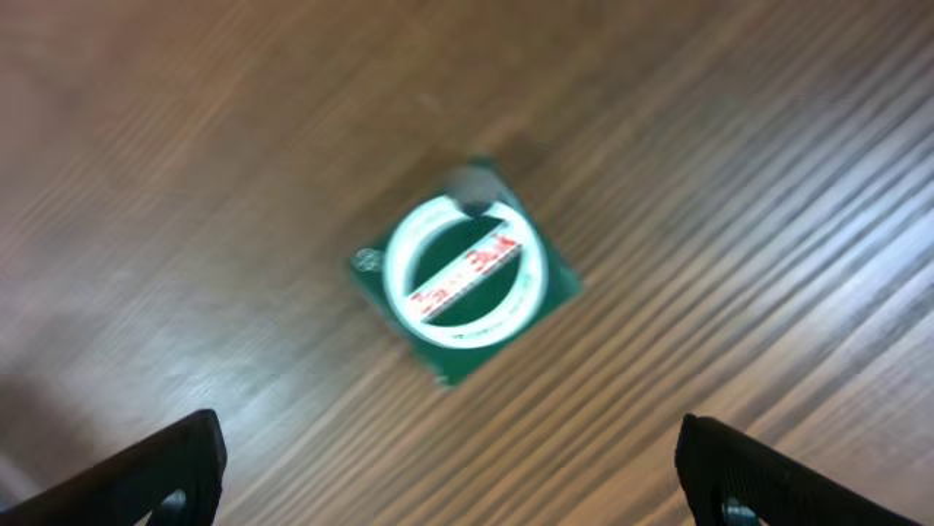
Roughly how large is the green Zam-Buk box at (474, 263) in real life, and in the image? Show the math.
Real size ≈ 6.3 cm
Opposite edges: (394, 325), (531, 220)
Apparent size = √((531 - 394)² + (325 - 220)²) = 173 px
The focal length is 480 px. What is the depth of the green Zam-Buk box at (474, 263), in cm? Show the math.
Depth = focal length · real size / apparent size = 480 · 6.3 / 173 = 17.5 cm
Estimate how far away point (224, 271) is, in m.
0.203
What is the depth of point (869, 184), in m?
0.182
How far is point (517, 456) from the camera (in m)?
0.205
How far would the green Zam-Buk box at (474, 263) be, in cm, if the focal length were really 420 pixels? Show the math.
Depth = focal length · real size / apparent size = 420 · 6.3 / 173 = 15.3 cm
